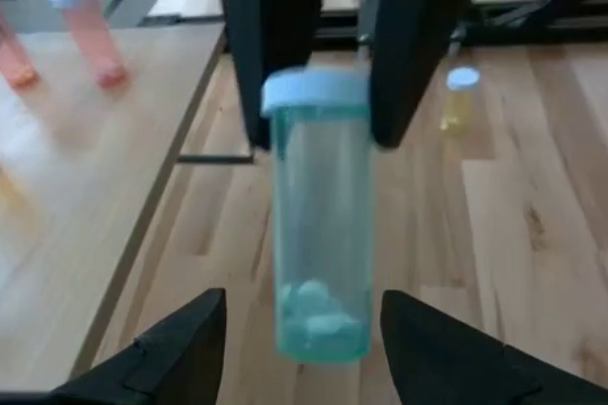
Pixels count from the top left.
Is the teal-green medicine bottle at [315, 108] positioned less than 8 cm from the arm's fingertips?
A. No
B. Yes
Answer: B.
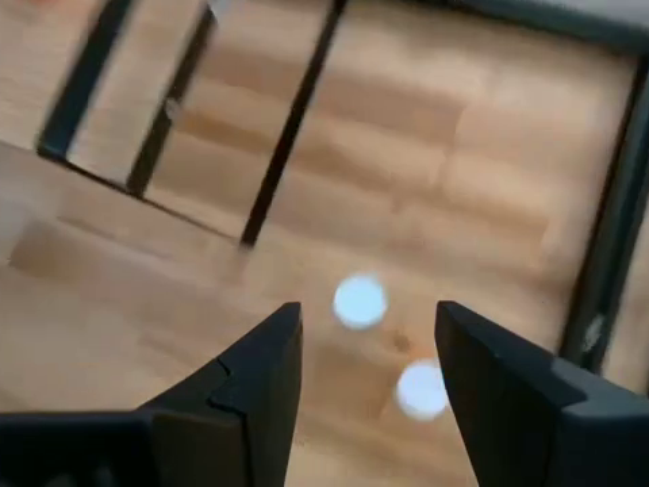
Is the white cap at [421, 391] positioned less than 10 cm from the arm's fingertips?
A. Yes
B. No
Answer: B.
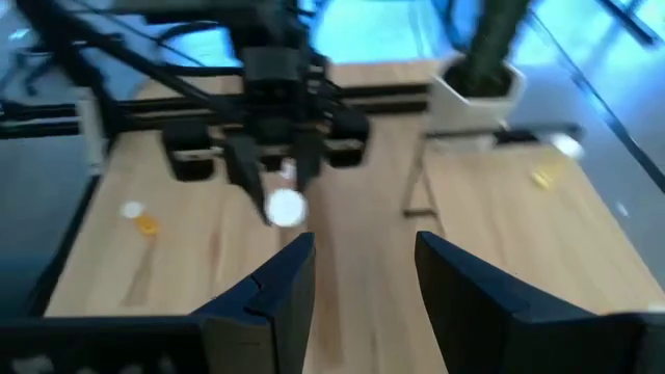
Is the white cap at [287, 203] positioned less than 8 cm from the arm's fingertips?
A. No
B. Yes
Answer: A.
